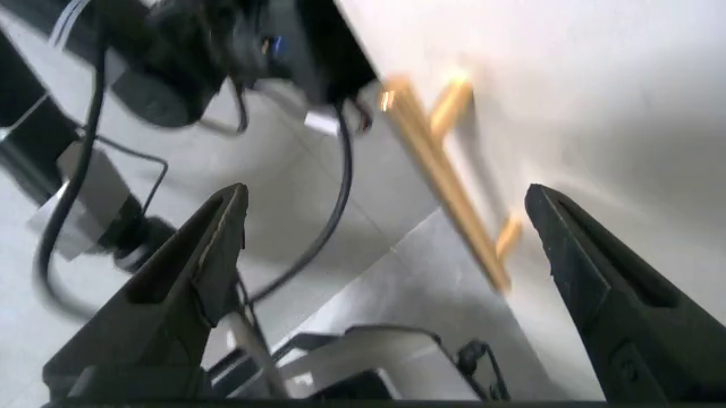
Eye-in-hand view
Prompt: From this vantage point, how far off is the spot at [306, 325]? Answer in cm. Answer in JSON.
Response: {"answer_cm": 100}

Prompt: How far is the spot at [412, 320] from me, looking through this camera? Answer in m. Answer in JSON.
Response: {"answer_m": 0.85}

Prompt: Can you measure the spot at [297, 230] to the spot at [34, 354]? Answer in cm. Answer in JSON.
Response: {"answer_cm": 52}

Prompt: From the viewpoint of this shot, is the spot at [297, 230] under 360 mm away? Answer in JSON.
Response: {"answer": false}

